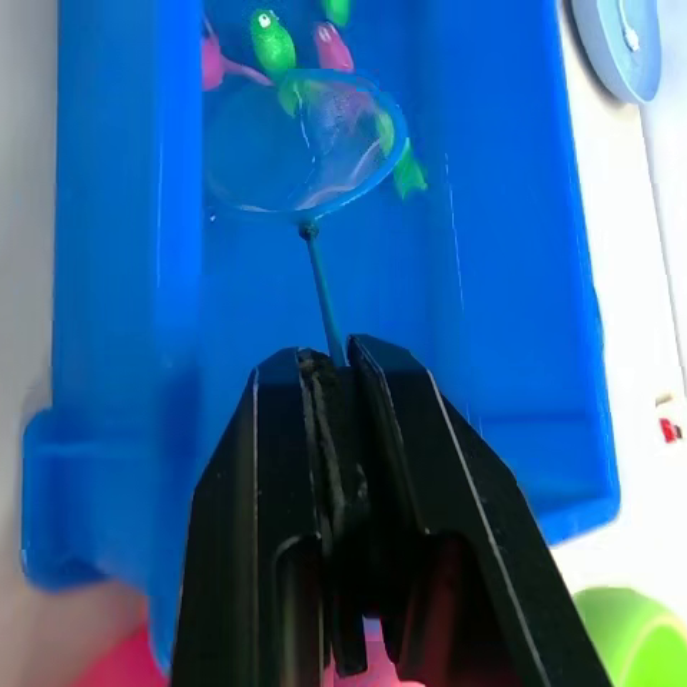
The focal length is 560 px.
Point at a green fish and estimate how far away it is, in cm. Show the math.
Position in the image: (271, 36)
Edges: (253, 50), (288, 33)
Size in pixels = √((288 - 253)² + (50 - 33)²) = 39 px
True size ≈ 1.4 cm
Distance = focal length · true size / size in pixels = 560 · 1.4 / 39 = 20.1 cm
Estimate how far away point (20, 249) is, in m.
0.166
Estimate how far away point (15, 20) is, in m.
0.174
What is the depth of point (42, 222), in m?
0.171
